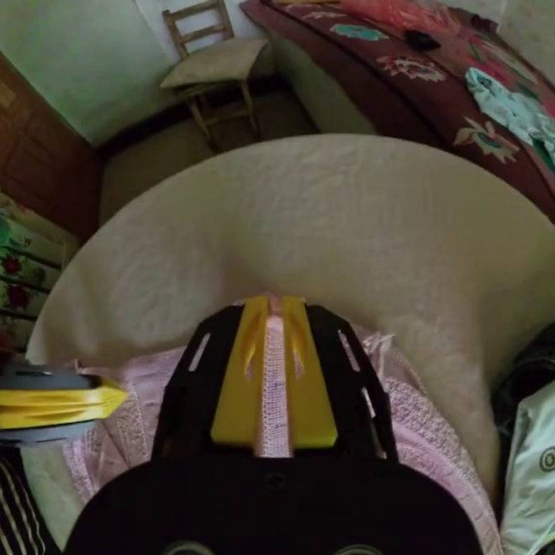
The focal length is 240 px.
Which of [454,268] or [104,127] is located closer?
[454,268]

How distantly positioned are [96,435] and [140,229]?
210 millimetres

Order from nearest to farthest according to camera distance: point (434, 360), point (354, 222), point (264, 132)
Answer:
point (434, 360) < point (354, 222) < point (264, 132)

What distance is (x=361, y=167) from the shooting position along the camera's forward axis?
0.651 ft

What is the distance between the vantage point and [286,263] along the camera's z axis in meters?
0.178

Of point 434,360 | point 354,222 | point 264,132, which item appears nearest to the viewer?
point 434,360

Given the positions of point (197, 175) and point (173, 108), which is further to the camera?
point (173, 108)

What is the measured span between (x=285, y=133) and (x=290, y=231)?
1.090m

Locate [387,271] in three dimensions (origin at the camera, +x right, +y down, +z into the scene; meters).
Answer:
(0.082, -0.006, 0.166)

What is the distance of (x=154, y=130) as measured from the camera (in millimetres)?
1258

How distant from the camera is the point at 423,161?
0.195 meters

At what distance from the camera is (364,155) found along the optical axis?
203 millimetres

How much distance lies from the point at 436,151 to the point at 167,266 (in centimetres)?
29.2

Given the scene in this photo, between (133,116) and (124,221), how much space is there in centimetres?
151.6

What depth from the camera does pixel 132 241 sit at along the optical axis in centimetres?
21.1

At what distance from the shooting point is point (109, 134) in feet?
3.868

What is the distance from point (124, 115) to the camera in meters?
1.106

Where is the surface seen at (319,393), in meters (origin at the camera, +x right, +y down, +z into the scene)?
(0.014, 0.036, 0.068)

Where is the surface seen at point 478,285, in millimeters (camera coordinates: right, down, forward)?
(165, 2, 152)

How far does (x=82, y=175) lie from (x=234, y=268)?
1.559 metres

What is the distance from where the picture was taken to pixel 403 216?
178 mm

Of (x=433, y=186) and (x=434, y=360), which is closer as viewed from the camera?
(x=434, y=360)

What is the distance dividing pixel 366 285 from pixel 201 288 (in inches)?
5.03
